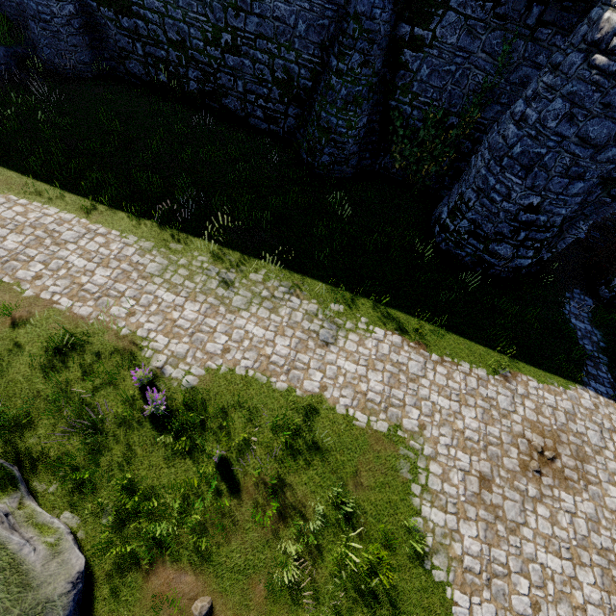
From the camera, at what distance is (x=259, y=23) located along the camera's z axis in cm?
1212

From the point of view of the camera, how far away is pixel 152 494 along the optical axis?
20.4 feet

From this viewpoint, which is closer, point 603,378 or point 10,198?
point 10,198

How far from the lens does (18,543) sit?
16.2ft

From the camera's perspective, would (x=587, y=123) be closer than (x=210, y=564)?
No

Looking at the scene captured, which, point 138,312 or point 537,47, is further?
point 537,47

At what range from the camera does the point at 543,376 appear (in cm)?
988

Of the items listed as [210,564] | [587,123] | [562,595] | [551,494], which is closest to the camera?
[210,564]

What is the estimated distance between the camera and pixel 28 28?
15.1 metres

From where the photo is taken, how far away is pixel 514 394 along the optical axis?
30.2 ft

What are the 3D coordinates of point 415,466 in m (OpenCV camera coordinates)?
(2.61, 3.85, 7.50)

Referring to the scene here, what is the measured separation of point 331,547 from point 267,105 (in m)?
16.6

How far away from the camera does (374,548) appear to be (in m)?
6.43

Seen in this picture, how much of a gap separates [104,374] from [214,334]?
2665 mm

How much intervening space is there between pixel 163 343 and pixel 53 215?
6.02 meters

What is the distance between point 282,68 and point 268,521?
16.0m

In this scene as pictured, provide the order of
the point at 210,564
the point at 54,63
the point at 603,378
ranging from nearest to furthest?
the point at 210,564, the point at 603,378, the point at 54,63

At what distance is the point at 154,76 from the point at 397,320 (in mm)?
16360

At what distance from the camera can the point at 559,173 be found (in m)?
9.32

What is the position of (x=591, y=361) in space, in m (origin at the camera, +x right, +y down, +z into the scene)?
(10.09, 1.90, 10.96)

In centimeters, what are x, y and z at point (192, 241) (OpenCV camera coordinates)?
(-385, -222, 1022)

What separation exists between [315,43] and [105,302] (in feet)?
40.3

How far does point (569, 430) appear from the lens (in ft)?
29.1
